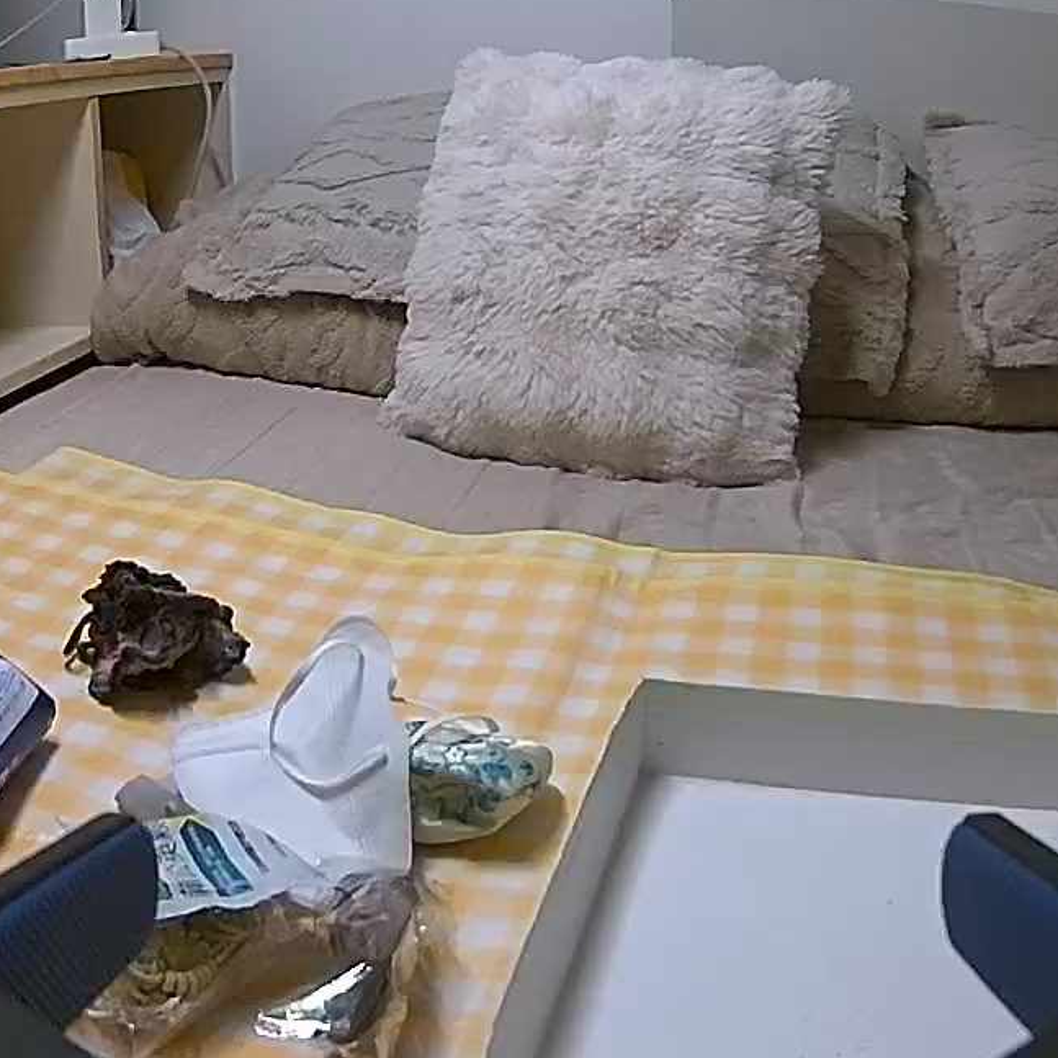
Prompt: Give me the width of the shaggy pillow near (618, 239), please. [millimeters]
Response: 339

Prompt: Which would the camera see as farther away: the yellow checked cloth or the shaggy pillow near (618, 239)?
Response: shaggy pillow

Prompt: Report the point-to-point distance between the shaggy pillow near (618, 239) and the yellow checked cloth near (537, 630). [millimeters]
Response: 384

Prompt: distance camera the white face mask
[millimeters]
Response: 528

